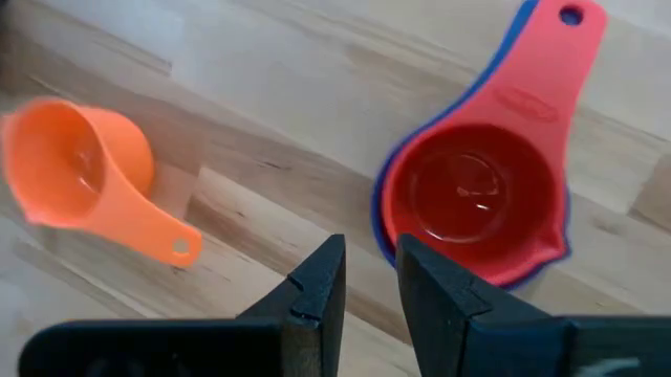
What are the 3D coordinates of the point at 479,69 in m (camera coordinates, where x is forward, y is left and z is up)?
(0.195, -0.080, 0.069)

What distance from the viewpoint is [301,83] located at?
21.9cm

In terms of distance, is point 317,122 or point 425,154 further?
point 317,122

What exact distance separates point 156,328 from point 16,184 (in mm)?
262

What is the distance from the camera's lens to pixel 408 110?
0.206 meters

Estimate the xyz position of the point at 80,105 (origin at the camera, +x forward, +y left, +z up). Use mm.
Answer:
(256, 199, 64)

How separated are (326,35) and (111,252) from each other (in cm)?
23.2

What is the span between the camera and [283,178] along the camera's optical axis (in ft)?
0.748

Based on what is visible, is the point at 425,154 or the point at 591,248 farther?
the point at 591,248

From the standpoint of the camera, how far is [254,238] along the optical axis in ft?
0.779

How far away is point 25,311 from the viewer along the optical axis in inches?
11.47

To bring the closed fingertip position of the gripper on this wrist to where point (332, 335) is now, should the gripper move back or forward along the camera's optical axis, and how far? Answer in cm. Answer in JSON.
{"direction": "back", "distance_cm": 3.9}

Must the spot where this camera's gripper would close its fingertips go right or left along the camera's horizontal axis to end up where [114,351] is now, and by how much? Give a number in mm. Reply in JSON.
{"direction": "left", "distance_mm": 34}

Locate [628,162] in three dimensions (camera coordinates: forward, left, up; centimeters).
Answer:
(18.4, -15.7, 1.5)

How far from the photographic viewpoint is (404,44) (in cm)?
20.3

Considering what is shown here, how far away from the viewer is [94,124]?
20.2cm

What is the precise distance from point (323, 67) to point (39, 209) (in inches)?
7.95

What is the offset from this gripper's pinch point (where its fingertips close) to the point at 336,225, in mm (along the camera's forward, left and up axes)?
(115, 14, -5)

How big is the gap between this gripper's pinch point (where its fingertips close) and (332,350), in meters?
0.042

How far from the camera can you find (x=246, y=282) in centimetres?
24.2

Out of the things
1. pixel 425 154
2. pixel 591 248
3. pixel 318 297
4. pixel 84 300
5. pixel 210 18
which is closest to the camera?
pixel 318 297

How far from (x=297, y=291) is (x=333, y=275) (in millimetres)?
10

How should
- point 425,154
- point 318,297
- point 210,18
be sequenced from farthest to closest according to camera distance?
point 210,18 > point 425,154 > point 318,297

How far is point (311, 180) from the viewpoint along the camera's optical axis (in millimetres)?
224

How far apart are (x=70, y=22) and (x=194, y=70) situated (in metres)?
0.110

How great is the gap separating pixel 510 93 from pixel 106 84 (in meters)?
0.270

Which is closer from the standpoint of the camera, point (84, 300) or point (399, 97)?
point (399, 97)
